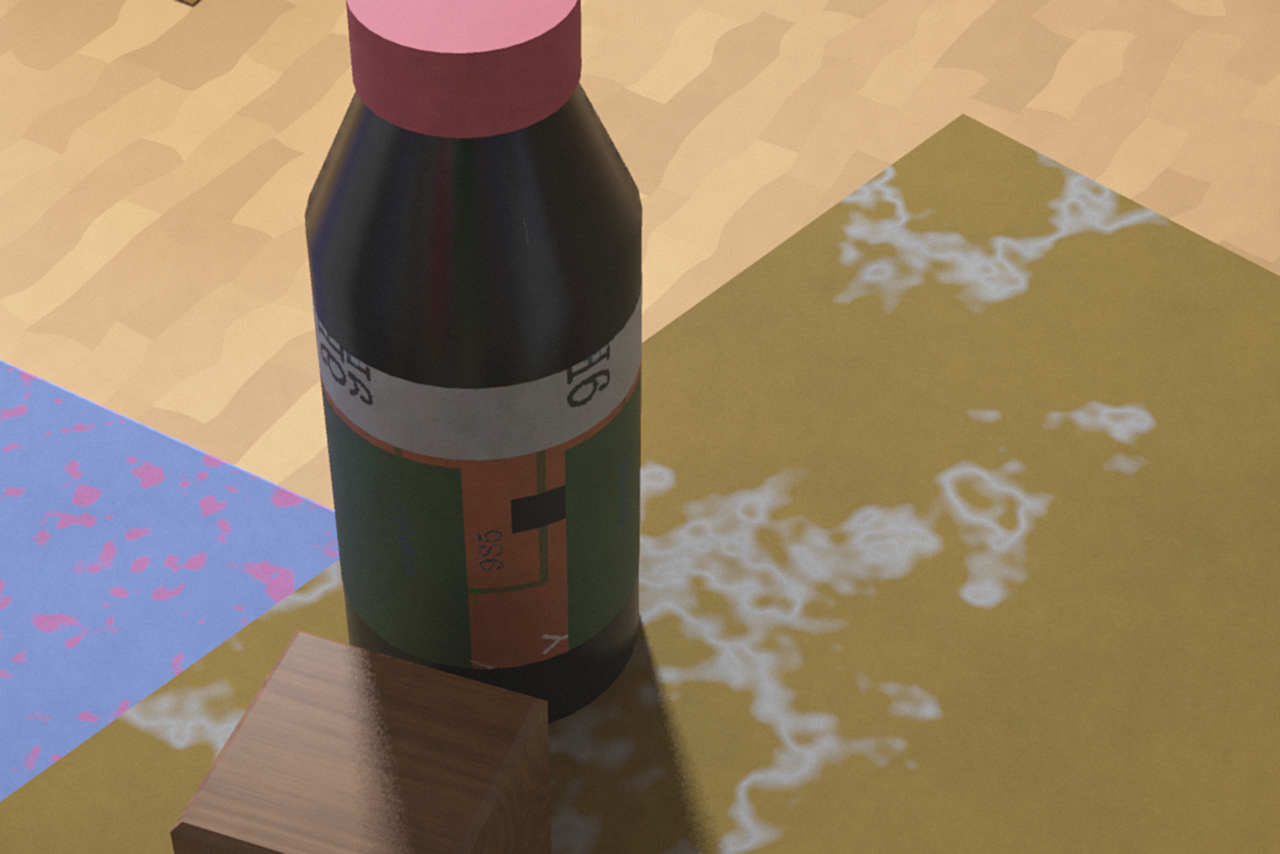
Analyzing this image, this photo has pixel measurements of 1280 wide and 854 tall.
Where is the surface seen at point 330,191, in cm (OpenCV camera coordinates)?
(-4.1, -3.1, 34.2)

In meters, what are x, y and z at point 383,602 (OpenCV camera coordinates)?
(-0.038, 0.026, 0.380)

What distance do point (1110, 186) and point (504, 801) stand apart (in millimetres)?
1715

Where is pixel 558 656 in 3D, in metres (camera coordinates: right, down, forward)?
(-0.012, 0.034, 0.385)

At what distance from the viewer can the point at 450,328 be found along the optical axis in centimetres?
33.7

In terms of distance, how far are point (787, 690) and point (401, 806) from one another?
0.084 meters

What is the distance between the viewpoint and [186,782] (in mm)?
386

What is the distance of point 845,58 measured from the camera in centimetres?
211.8

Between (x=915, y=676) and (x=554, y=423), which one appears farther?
(x=915, y=676)

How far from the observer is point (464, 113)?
0.323m

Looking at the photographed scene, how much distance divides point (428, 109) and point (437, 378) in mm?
39

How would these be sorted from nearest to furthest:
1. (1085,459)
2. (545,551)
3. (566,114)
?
(566,114)
(545,551)
(1085,459)

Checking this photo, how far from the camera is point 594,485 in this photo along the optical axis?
366 mm

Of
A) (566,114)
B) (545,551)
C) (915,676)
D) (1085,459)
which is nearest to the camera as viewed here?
(566,114)

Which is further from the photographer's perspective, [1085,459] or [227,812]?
[1085,459]

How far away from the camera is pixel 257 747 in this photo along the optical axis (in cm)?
34.2

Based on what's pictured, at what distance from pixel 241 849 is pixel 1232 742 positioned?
15.4 cm

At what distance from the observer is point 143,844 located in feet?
1.237

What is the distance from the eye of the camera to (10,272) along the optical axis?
75.29 inches

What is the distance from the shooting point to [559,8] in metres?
0.324

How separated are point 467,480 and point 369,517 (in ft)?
0.069

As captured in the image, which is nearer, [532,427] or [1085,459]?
[532,427]

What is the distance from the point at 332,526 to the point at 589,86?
66.43 inches
